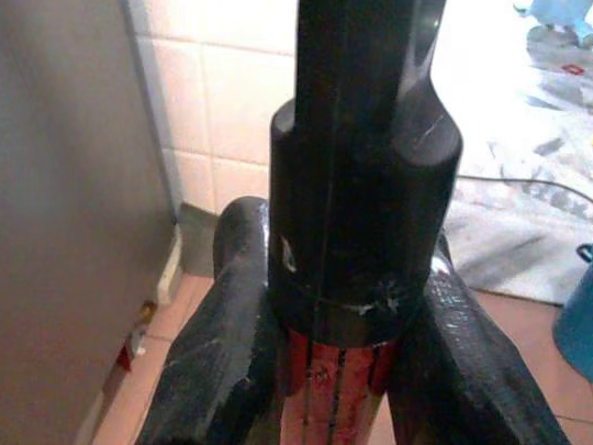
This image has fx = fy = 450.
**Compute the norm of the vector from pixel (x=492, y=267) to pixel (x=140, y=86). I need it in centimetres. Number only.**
88.1

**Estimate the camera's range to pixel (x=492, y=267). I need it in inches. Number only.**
43.0

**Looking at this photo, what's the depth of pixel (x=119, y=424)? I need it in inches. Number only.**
31.2

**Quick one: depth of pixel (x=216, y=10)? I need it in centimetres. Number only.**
71.2

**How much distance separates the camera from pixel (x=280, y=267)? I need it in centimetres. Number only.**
6.4

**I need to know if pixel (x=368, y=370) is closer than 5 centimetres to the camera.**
nope

